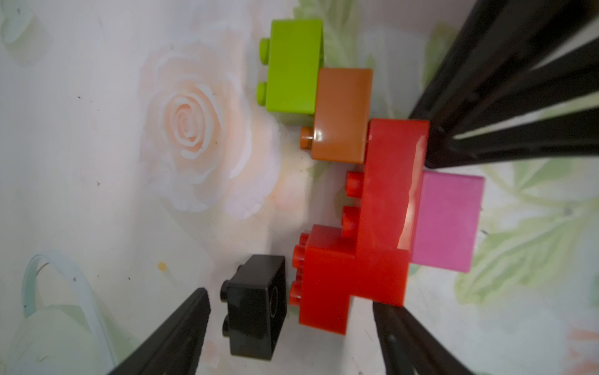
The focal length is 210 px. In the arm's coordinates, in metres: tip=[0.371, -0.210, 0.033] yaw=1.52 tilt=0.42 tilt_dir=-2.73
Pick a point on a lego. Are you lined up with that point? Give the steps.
Lego: pixel (254, 292)
Going straight down, the gripper lands at: (293, 300)
Gap right in the picture ≈ -0.017 m
Gap up in the picture ≈ 0.004 m
Picture right, in the arm's axes = (cos(yaw), sin(yaw)) = (cos(1.52), sin(1.52)) = (0.051, 0.999)
Picture up, in the arm's axes = (-sin(yaw), cos(yaw)) = (-0.999, 0.051)
Move = gap right * picture right + gap up * picture up = -0.017 * (0.051, 0.999) + 0.004 * (-0.999, 0.051) = (-0.005, -0.017) m
Goal = tip + move = (0.371, -0.210) + (-0.005, -0.017) = (0.366, -0.227) m
Length of the move = sqrt((-0.005)^2 + (-0.017)^2) = 0.018 m
Lined up (within 0.02 m)? 0.018 < 0.02, so yes
